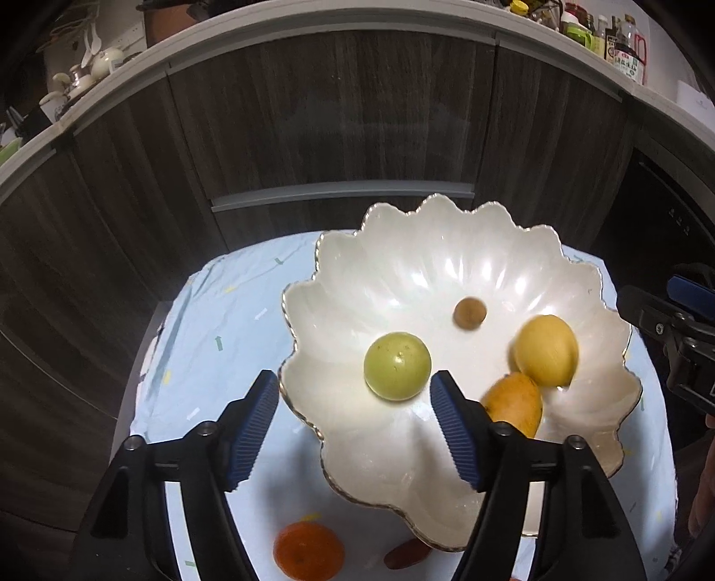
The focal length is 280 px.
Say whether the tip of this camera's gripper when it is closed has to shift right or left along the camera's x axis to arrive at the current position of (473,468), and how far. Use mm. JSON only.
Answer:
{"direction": "right", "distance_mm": 35}

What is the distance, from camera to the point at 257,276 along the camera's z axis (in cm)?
28.5

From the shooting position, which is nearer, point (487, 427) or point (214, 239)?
point (487, 427)

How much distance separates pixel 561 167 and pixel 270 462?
723 mm

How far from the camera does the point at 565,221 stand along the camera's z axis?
0.540 m

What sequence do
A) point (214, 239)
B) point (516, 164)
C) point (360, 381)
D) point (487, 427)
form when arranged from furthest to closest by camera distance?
1. point (214, 239)
2. point (516, 164)
3. point (360, 381)
4. point (487, 427)

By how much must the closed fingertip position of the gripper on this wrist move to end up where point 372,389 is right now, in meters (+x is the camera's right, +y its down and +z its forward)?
(0.014, 0.029, 0.069)

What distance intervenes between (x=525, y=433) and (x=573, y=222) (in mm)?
687

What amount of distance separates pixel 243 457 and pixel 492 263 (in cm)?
26.6

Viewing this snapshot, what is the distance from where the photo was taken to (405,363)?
0.170 metres

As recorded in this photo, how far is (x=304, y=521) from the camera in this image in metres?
0.144

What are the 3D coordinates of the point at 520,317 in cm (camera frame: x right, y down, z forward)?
(16.3, 1.3, 23.4)

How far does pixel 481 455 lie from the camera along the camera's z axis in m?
0.064

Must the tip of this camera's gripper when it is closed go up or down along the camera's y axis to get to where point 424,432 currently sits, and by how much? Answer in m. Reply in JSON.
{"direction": "down", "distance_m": 0.058}

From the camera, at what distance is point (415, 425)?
0.598 ft

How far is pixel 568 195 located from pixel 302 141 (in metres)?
0.621

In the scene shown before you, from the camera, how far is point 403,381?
171mm

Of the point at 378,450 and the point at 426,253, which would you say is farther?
the point at 426,253

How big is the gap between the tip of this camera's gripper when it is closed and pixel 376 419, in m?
0.073

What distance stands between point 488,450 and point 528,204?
648 millimetres

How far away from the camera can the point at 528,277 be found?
235 millimetres

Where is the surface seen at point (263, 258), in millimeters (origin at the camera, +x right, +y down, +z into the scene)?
(-104, -52, 301)

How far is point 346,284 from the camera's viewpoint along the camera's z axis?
0.224 m

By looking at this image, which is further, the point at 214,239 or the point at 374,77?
the point at 214,239

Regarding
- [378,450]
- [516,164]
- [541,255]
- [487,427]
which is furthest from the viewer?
[516,164]

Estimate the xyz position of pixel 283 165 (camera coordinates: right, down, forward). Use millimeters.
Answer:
(-137, -271, 474)

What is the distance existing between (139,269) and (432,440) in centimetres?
91.5
